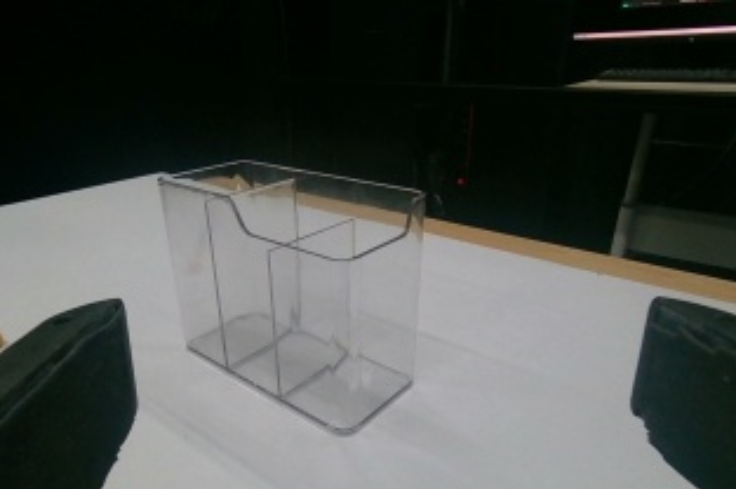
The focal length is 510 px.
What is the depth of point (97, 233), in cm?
50.1
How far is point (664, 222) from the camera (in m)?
1.506
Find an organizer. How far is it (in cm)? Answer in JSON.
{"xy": [297, 292], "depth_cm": 21.7}
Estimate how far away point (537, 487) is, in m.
0.203
